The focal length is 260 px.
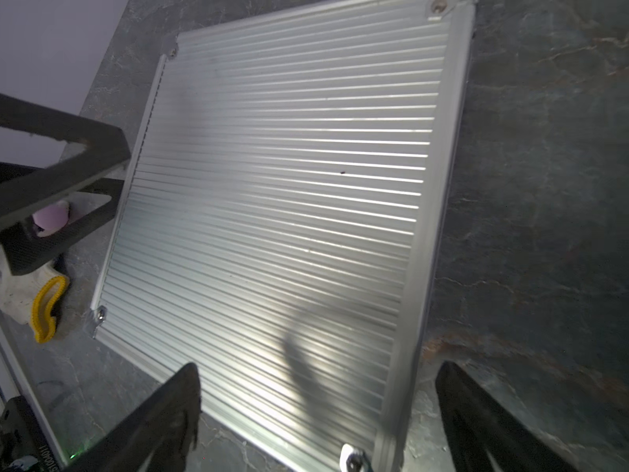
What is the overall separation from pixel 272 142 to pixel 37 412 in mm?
393

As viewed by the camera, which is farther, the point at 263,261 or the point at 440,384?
the point at 263,261

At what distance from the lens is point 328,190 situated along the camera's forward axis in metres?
0.120

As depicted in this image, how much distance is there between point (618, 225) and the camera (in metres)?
0.124

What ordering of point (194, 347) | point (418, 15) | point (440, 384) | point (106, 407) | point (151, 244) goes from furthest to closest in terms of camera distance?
point (106, 407) > point (151, 244) > point (194, 347) > point (418, 15) > point (440, 384)

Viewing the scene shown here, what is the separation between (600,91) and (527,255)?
88 millimetres

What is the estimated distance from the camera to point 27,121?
105mm

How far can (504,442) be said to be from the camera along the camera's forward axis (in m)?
0.063

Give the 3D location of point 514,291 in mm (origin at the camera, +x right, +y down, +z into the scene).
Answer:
(104, 27, 136)

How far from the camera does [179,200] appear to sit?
159 millimetres

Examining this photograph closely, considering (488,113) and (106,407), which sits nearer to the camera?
(488,113)

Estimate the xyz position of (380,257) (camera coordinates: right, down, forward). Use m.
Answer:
(0.027, 0.008, 0.106)

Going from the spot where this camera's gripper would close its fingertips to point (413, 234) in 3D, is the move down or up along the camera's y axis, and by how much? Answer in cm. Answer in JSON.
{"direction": "up", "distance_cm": 4.9}

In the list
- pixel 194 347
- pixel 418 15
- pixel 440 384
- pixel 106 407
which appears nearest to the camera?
pixel 440 384

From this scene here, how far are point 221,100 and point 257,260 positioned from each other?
97mm

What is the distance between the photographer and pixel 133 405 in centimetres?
23.6

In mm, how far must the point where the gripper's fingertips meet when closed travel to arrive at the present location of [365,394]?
20

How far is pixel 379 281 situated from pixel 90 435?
321 mm

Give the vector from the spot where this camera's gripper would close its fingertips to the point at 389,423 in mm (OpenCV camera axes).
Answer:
(25, 14, -1)

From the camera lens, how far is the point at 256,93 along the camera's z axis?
0.149m

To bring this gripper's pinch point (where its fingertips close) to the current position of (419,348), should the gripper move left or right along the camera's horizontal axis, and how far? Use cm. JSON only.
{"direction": "right", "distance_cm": 3.7}

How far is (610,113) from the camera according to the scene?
5.12 inches

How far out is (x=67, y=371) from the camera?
28.5cm

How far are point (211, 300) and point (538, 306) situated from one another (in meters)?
0.165

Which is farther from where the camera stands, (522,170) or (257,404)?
(522,170)

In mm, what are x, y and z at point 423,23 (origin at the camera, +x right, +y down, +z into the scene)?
(48, -87, 113)

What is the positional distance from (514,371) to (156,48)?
431mm
